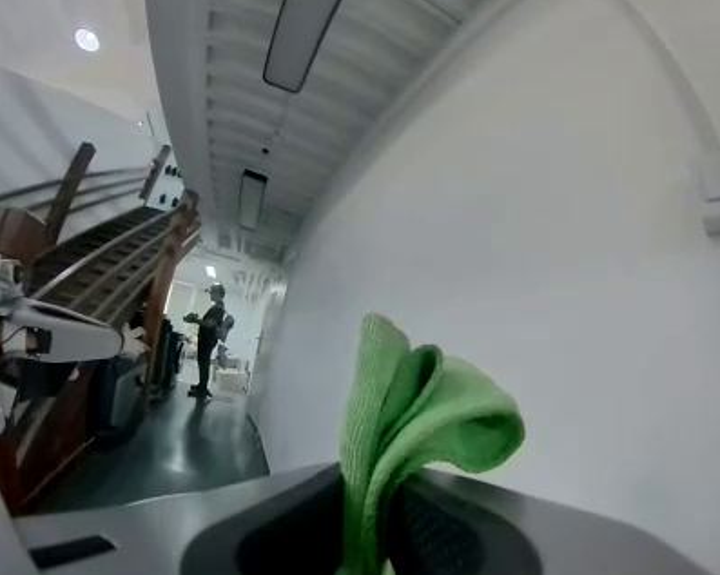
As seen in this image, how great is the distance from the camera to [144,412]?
6.566 ft

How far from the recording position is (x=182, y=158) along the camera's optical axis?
236.7 cm

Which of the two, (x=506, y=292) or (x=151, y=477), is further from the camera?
(x=151, y=477)

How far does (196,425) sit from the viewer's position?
236.3 cm

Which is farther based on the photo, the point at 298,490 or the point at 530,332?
the point at 530,332

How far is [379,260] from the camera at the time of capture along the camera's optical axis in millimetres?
1004

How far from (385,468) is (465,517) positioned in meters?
0.03

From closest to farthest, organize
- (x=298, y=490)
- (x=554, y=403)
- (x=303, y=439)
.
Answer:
(x=298, y=490) → (x=554, y=403) → (x=303, y=439)

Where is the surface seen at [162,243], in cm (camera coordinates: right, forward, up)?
(-185.7, 231.4, 46.1)

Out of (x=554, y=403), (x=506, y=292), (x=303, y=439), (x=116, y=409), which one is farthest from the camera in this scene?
(x=116, y=409)

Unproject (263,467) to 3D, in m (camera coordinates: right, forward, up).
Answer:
(-0.831, 1.939, -1.485)

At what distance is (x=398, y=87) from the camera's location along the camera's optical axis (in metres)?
1.45

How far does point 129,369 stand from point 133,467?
2.387ft

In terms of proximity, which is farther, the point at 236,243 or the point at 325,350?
the point at 236,243

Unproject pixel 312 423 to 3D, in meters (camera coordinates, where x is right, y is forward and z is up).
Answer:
(-0.228, 1.180, -0.635)

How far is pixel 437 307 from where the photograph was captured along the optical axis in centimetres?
62.3

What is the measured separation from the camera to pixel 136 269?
188.9 cm

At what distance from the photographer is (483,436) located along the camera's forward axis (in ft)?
0.32

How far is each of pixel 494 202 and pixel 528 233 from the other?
13.4 cm

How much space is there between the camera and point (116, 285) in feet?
5.15

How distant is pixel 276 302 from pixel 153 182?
10.157 feet

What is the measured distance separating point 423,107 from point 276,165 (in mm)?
1727

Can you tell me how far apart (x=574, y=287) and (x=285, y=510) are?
17.47 inches
